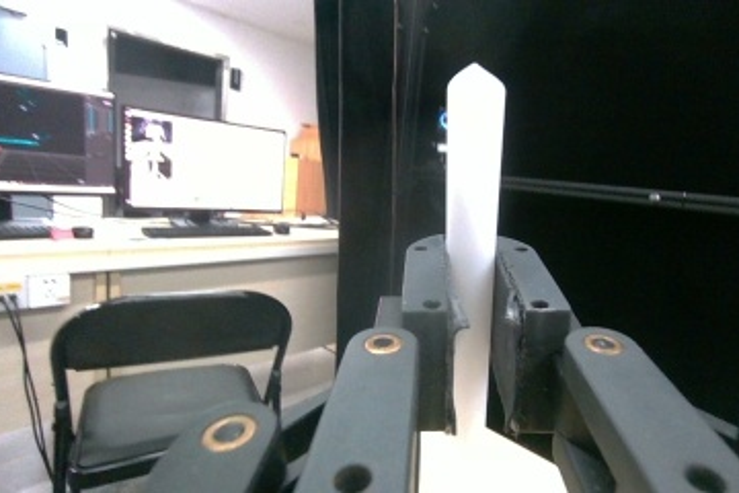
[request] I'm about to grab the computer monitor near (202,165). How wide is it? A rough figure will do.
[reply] About 39 centimeters.
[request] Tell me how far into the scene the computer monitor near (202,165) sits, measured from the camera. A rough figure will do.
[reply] Around 172 centimeters.
